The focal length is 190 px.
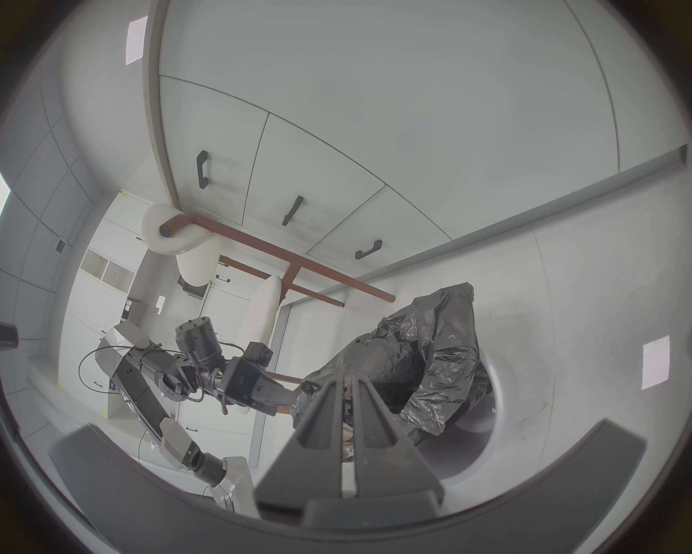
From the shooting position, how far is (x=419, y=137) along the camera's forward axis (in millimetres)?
207

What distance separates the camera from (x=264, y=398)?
186 mm

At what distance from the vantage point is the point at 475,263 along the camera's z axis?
0.43 m

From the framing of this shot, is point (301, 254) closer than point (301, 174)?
No

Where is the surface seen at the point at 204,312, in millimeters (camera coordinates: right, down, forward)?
(-1146, 286, 1294)

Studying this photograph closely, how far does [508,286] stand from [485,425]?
299 millimetres

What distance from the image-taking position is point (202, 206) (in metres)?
0.43

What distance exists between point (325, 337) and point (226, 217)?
74.8 cm

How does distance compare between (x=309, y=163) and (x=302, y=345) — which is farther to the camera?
(x=302, y=345)

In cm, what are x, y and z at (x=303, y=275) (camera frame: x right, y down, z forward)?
(-17.7, -1.1, 78.6)

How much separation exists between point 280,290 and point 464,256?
50.6 cm

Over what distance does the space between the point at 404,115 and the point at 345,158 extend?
11.0 centimetres

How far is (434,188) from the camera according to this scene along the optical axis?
280mm

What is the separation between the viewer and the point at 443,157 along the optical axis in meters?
0.23

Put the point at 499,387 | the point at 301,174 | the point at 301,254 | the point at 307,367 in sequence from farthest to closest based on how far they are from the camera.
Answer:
1. the point at 307,367
2. the point at 301,254
3. the point at 301,174
4. the point at 499,387

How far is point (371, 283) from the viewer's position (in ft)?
2.65

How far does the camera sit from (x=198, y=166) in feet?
0.89

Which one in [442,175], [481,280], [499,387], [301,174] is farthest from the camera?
[481,280]

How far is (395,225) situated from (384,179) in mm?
127

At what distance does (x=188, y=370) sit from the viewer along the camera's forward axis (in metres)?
0.22

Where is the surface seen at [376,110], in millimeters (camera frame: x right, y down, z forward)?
(39, -211, 185)

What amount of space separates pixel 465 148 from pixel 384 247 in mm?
305
